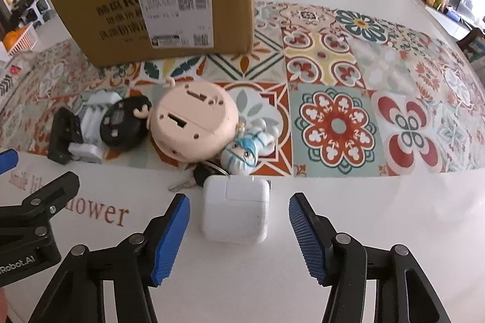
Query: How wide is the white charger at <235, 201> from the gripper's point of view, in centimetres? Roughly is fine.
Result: Maybe 4 centimetres.
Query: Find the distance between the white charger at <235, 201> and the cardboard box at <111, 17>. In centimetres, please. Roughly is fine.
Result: About 22 centimetres, straight-line.
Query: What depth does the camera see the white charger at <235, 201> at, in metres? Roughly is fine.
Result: Depth: 0.13 metres.
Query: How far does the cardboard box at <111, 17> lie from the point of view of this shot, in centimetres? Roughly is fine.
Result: Around 17 centimetres.
